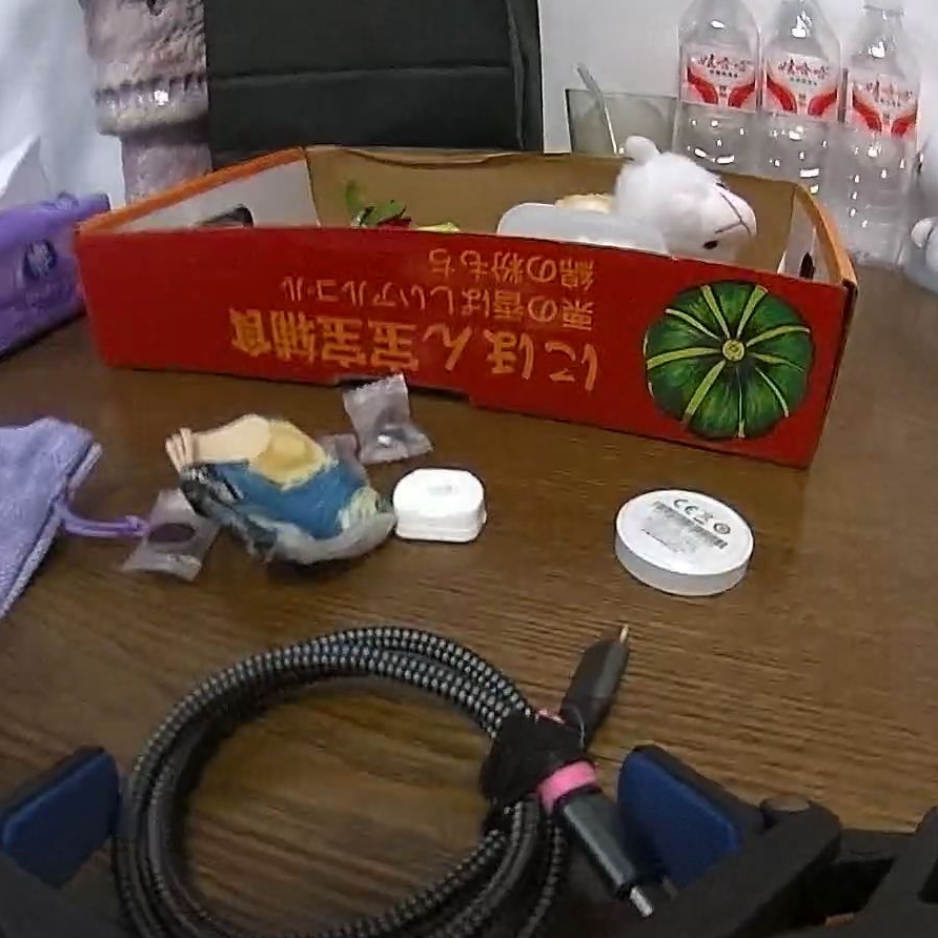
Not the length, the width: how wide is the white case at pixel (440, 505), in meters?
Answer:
Around 0.027 m.
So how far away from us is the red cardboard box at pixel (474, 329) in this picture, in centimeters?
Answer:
Around 27.3 cm.
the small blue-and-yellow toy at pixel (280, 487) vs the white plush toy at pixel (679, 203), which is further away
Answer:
The white plush toy.
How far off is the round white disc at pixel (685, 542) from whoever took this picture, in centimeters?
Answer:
Around 20.7 cm.
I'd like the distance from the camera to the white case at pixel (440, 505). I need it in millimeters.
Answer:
Around 230 mm.
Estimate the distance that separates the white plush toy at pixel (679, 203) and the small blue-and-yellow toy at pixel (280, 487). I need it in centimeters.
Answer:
Around 20.7 cm.
